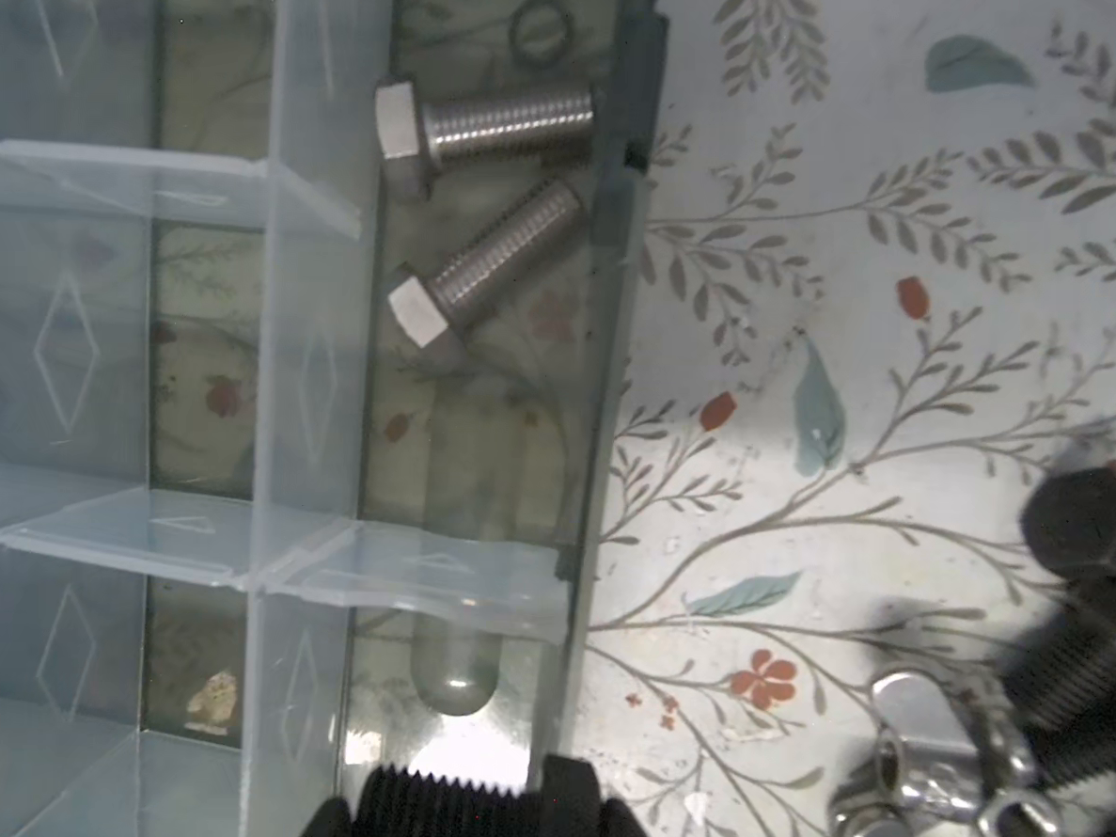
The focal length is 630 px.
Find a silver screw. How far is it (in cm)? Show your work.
Position in the image: (436, 307)
Edges: (410, 338), (556, 179)
Size in the image = √((556 - 410)² + (338 - 179)²) = 216 px
Physical size ≈ 4.9 cm
Depth = focal length · physical size / size in the image = 630 · 4.9 / 216 = 14.3 cm
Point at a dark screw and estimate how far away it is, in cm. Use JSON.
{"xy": [1113, 636], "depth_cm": 13.9}
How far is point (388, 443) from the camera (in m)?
0.177
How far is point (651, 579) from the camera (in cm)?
17.1
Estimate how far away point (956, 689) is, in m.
0.158
